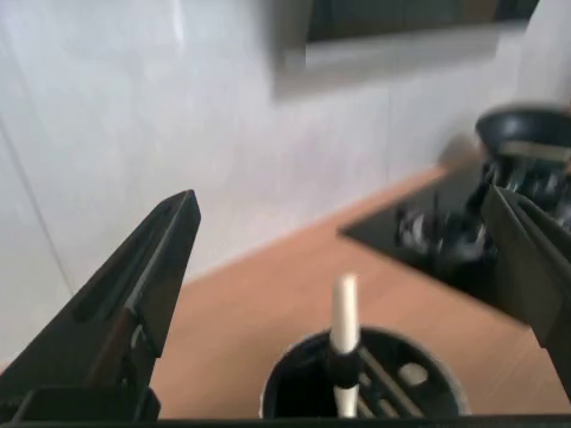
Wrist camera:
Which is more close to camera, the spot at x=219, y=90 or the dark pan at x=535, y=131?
The spot at x=219, y=90
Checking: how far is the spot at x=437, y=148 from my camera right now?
104.2 cm
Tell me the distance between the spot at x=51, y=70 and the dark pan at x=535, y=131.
98.6 cm
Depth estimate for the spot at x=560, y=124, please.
86.3 cm
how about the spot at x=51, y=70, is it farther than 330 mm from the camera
Yes
